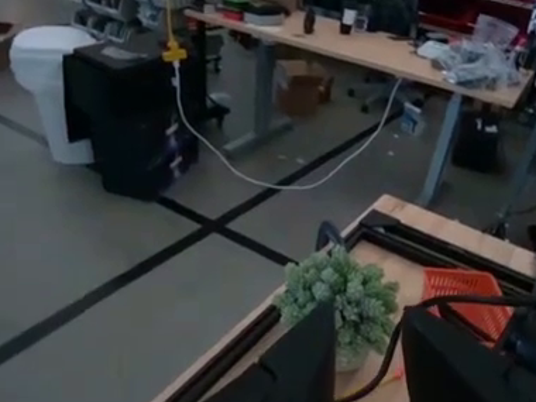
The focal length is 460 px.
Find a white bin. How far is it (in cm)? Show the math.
Location: (40, 48)
Edge pixels: (49, 150), (54, 26)
Size in the image = √((54 − 49)² + (150 − 26)²) = 124 px
True size ≈ 61.6 cm
Depth = focal length × true size / size in the image = 460 × 61.6 / 124 = 228.5 cm
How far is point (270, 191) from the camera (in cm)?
258.2
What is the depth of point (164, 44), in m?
2.219
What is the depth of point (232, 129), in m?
3.058
